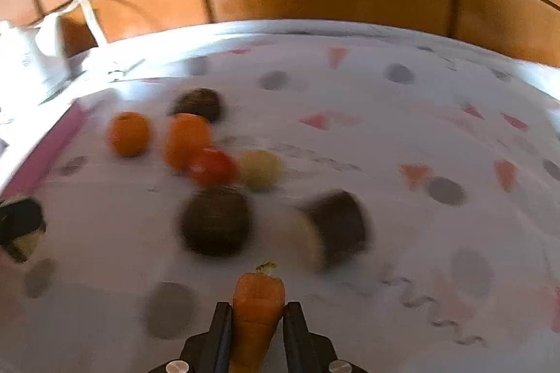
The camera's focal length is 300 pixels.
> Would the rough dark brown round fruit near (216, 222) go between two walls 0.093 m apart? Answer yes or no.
Yes
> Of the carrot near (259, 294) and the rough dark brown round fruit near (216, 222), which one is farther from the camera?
The rough dark brown round fruit
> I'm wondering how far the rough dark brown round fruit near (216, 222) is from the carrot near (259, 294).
Approximately 0.051 m
